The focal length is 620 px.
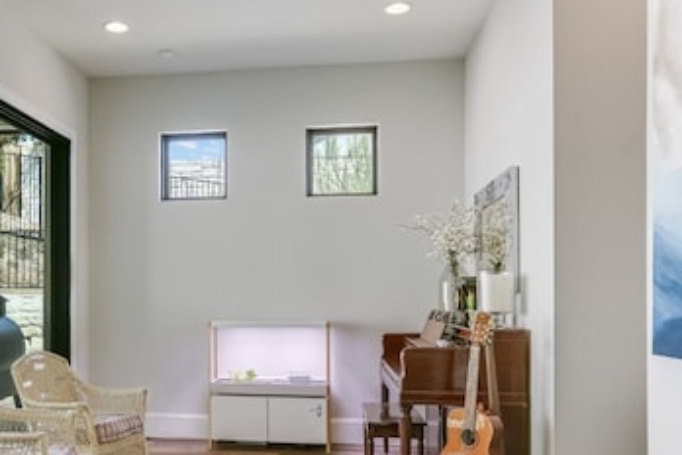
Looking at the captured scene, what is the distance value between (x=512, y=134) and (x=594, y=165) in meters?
0.78

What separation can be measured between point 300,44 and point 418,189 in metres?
1.51

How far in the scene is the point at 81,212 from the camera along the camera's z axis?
5.11 m

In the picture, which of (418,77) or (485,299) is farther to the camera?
(418,77)

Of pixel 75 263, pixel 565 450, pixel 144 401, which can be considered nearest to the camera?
pixel 565 450

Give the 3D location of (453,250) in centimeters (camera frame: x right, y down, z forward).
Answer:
(72, 17, 440)

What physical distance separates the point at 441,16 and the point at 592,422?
2866 mm

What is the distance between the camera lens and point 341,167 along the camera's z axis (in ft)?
18.0

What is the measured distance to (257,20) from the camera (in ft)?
14.8

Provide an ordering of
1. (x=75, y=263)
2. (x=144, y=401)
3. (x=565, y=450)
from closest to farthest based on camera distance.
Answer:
1. (x=565, y=450)
2. (x=144, y=401)
3. (x=75, y=263)

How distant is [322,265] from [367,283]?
1.32 feet

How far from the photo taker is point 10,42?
158 inches

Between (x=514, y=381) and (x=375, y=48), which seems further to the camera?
(x=375, y=48)

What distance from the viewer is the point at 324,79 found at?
5.51 metres

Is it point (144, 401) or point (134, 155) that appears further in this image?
point (134, 155)

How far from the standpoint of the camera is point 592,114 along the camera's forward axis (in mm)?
3312

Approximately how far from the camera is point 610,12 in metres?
3.38

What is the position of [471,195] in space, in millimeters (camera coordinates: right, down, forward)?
(973, -231, 5184)

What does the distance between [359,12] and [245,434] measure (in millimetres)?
3241

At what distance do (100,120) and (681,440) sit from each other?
16.1 feet

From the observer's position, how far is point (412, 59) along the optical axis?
5.51 metres

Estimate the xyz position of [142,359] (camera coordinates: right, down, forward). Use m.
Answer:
(-1.75, 1.16, 5.21)

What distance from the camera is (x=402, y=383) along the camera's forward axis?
3420 mm
